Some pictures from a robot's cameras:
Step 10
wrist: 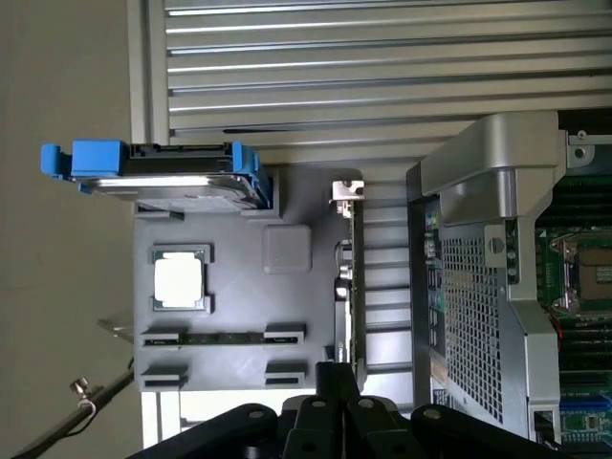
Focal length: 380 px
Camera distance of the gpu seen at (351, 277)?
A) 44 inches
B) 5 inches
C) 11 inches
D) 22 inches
C
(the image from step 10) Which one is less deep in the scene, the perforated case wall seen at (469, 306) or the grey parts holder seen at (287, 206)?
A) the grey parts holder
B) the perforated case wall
B
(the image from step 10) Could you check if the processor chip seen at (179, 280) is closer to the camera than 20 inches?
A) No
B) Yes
B
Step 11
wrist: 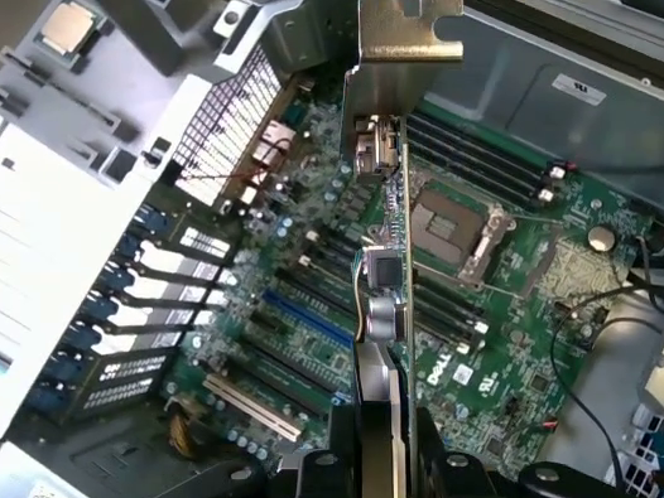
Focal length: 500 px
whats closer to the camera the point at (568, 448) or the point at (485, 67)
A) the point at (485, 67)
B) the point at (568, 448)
A
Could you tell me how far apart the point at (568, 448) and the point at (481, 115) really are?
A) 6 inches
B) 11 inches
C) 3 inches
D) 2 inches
B
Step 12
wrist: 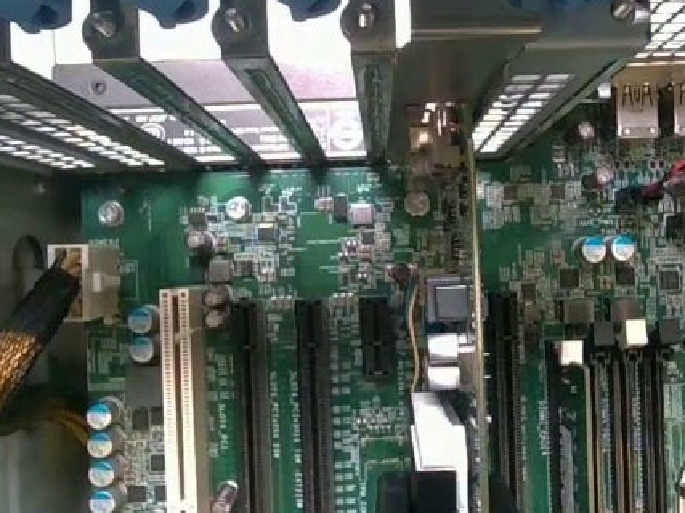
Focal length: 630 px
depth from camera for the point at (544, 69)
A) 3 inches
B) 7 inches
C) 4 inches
C
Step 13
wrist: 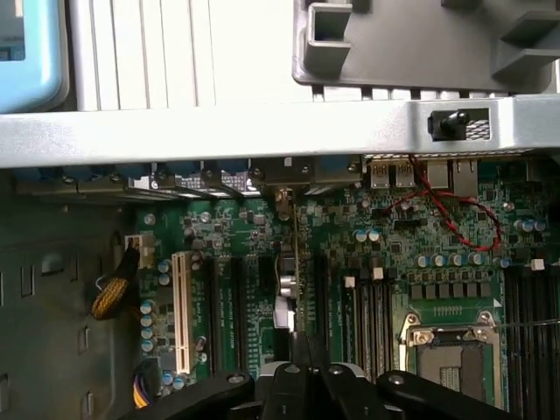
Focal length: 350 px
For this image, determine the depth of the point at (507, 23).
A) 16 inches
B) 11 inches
B
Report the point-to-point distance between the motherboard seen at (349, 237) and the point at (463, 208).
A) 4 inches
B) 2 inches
A
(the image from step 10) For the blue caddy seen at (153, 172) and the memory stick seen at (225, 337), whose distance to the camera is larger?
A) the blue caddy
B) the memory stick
B
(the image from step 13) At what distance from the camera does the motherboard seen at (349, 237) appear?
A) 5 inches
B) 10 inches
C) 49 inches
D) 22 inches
B
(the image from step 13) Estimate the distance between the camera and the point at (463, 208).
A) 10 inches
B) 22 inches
A
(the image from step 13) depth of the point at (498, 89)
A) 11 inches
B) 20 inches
A
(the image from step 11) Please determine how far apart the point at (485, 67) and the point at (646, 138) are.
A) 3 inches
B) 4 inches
B
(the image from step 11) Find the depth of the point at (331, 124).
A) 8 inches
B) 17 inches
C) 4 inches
B
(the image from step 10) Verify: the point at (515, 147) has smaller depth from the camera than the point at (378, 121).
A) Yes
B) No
A
